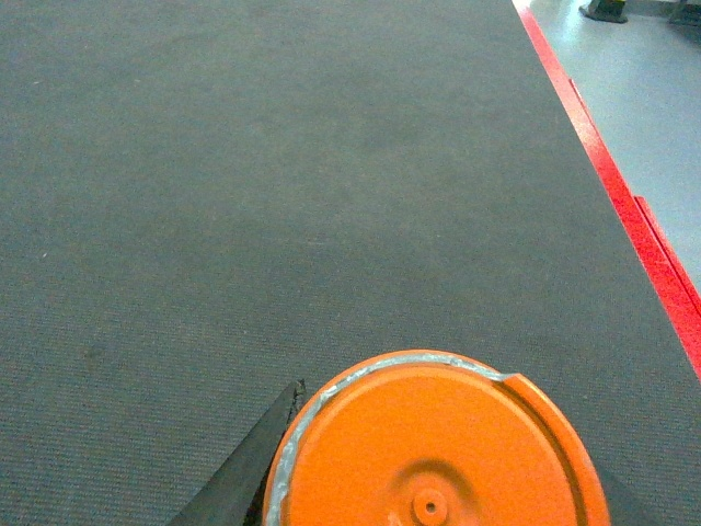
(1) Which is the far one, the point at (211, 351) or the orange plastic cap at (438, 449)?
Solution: point at (211, 351)
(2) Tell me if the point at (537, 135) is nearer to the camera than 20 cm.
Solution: no
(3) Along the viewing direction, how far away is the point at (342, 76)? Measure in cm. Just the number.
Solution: 55.1
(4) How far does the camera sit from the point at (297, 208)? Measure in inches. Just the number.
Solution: 14.4
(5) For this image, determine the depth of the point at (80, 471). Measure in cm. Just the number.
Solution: 22.1
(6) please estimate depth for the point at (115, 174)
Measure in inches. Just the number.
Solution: 15.0
